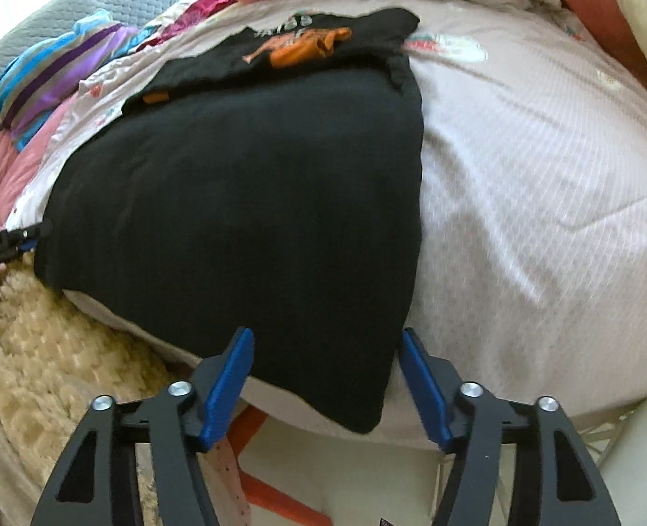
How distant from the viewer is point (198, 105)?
8.80 inches

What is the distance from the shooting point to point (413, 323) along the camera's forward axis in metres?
0.12

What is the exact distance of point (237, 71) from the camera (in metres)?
0.23

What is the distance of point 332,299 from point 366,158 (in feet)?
0.22

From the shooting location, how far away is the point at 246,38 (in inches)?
13.02

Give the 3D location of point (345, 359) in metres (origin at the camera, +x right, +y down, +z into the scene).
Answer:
(0.010, 0.043, 0.120)

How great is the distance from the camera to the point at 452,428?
0.06 meters

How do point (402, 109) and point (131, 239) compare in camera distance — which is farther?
point (131, 239)

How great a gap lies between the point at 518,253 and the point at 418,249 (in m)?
0.05

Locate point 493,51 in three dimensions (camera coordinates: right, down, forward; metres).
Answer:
(0.174, -0.217, 0.190)

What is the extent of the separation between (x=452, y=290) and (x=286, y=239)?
76 millimetres

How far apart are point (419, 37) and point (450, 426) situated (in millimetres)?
349

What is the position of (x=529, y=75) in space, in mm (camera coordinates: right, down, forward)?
(186, -170, 161)

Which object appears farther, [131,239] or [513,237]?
[131,239]

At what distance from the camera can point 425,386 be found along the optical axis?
0.267 ft

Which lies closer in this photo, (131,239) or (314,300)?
(314,300)

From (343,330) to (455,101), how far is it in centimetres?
16.2

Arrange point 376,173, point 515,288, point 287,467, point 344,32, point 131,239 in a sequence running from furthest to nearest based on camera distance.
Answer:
point 287,467
point 344,32
point 131,239
point 376,173
point 515,288

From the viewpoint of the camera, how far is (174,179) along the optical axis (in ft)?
0.54

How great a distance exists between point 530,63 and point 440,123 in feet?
0.59

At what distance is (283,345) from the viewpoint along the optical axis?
0.13 meters

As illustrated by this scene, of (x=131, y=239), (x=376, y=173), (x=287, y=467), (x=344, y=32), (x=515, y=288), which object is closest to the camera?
(x=515, y=288)

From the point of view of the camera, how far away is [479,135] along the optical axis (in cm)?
13.2
